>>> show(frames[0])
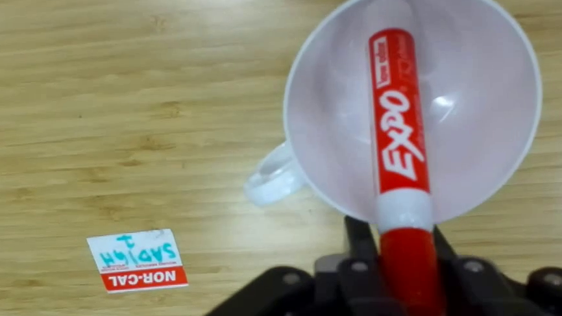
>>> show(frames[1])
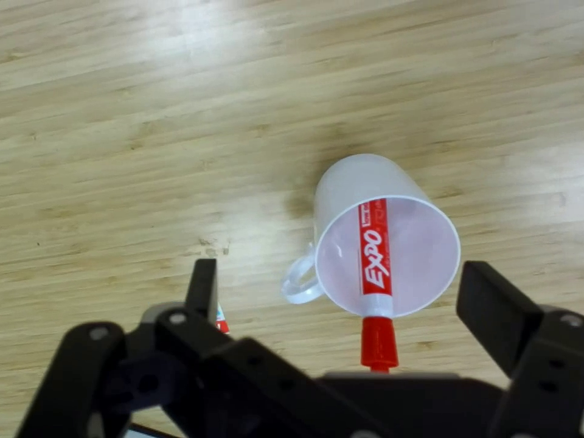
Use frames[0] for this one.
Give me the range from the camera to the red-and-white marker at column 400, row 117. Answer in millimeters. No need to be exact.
159
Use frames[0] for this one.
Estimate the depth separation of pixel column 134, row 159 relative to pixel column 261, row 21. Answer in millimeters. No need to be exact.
35
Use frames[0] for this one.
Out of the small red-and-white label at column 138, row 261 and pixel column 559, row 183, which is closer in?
pixel column 559, row 183
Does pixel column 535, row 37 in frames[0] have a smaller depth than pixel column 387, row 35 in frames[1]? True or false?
True
